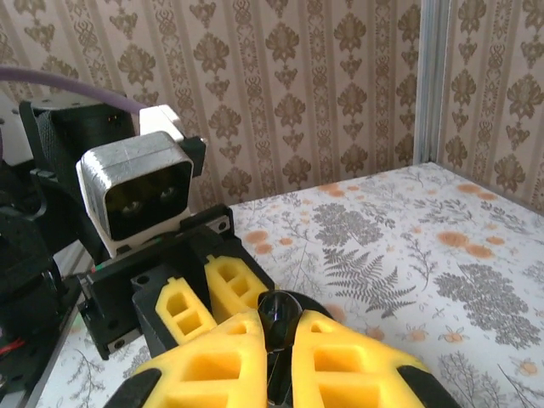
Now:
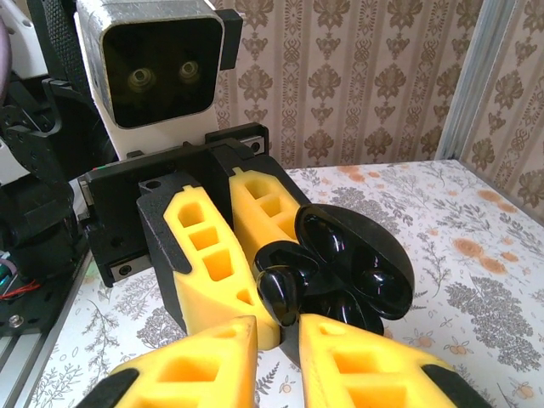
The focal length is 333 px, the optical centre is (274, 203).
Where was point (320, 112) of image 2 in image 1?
[291, 139]
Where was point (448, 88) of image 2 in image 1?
[409, 97]
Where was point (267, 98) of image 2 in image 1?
[238, 133]
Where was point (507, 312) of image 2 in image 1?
[499, 293]
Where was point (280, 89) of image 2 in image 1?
[249, 123]
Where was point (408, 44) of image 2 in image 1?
[361, 63]
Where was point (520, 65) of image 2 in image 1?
[467, 63]
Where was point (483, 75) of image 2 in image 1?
[438, 79]
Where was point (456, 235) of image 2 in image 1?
[440, 229]
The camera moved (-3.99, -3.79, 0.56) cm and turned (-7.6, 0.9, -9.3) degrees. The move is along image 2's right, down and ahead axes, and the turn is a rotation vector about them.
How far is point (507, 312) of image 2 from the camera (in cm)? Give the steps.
Same point in image 1: (499, 293)
Lens distortion: small
With the camera's turn undone = (499, 293) rotated by (7.6, -0.9, 9.3) degrees = (471, 279)
Disparity in x = 471 - 507 = -36 px
Pixels from centre = 471 - 274 = 197 px
Depth = (focal length * move right - pixels from centre * move ahead) / disparity = (333 * (-3.99) - 197 * 0.56) / (-36) = (-1328.67 - 110.32) / (-36) = -1438.99 / (-36) = 40.0 cm
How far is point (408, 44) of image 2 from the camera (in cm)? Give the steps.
Same point in image 1: (361, 63)
Lens distortion: small
With the camera's turn undone = (361, 63) rotated by (7.6, -0.9, 9.3) degrees = (387, 26)
Disparity in x = 387 - 408 = -21 px
Pixels from centre = 387 - 274 = 113 px
Depth = (focal length * move right - pixels from centre * move ahead) / disparity = (333 * (-3.99) - 113 * 0.56) / (-21) = (-1328.67 - 63.28) / (-21) = -1391.95 / (-21) = 66.3 cm
